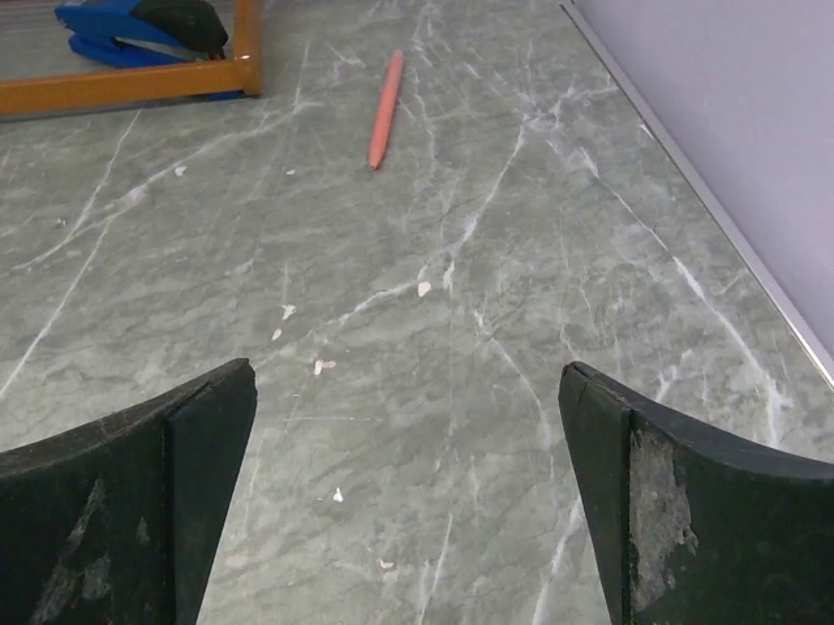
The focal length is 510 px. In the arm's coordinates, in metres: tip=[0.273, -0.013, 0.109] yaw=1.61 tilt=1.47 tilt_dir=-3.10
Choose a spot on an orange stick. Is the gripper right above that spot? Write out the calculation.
Orange stick: at (395, 70)
Spot straight below the gripper: (420, 473)
Error right in the image ≈ -0.023 m
Error up in the image ≈ 0.314 m
Image right, in the arm's axes = (cos(yaw), sin(yaw)) = (cos(1.61), sin(1.61)) = (-0.039, 0.999)
Image up, in the arm's axes = (-sin(yaw), cos(yaw)) = (-0.999, -0.039)
Move = error right × image right + error up × image up = -0.023 × (-0.039, 0.999) + 0.314 × (-0.999, -0.039) = (-0.313, -0.035) m
Target = tip + move = (0.273, -0.013) + (-0.313, -0.035) = (-0.040, -0.048) m
Distance to move = √((-0.313)² + (-0.035)²) = 0.315 m
Lined up (within 0.02 m)? 0.315 ≥ 0.02, so no
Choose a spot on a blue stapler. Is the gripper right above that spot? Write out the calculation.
Blue stapler: at (120, 33)
Spot straight below the gripper: (420, 473)
Error right in the image ≈ -0.231 m
Error up in the image ≈ 0.317 m
Image right, in the arm's axes = (cos(yaw), sin(yaw)) = (cos(1.61), sin(1.61)) = (-0.039, 0.999)
Image up, in the arm's axes = (-sin(yaw), cos(yaw)) = (-0.999, -0.039)
Move = error right × image right + error up × image up = -0.231 × (-0.039, 0.999) + 0.317 × (-0.999, -0.039) = (-0.308, -0.243) m
Target = tip + move = (0.273, -0.013) + (-0.308, -0.243) = (-0.035, -0.256) m
Distance to move = √((-0.308)² + (-0.243)²) = 0.392 m
Lined up (within 0.02 m)? 0.392 ≥ 0.02, so no
